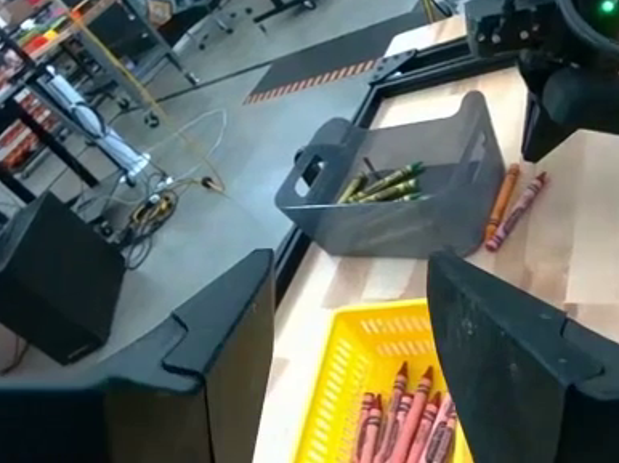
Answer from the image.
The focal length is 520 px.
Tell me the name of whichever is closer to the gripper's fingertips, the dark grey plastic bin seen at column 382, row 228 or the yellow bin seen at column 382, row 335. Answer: the yellow bin
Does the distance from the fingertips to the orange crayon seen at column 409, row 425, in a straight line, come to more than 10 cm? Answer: yes
